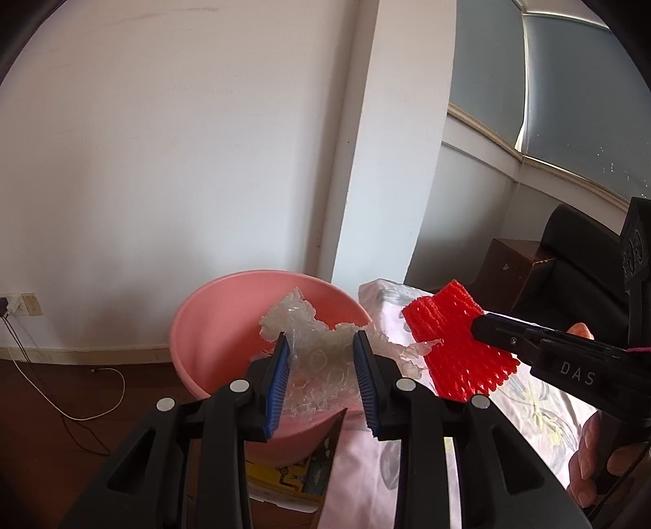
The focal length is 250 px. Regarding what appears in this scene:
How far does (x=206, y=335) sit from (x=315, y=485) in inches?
10.94

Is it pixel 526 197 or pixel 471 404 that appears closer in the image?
pixel 471 404

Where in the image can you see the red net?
(456,346)

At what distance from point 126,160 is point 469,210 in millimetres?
1403

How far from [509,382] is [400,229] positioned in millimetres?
512

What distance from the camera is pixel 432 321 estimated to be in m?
0.16

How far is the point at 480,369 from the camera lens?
0.456ft

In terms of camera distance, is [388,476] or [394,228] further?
[394,228]

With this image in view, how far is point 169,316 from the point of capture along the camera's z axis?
0.65 metres

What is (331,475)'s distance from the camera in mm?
150

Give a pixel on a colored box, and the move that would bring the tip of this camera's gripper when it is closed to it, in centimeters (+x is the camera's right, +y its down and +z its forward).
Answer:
(293,476), offset (-4.7, 27.2, 16.3)

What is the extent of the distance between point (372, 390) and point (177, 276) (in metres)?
0.68

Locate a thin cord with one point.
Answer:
[81, 420]

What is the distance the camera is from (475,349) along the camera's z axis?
0.14 m

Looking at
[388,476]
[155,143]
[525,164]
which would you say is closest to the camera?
[388,476]

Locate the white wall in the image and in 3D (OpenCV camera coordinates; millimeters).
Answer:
(163,163), at (-372, -262, 452)

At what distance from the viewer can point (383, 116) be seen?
19.30 inches

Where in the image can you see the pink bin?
(228, 326)

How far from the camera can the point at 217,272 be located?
655 mm

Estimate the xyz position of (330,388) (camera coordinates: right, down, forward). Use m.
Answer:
(0.004, 0.061, 0.127)

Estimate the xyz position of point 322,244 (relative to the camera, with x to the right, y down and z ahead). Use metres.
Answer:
(-0.006, -0.091, 0.721)

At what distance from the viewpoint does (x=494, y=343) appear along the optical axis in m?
0.13
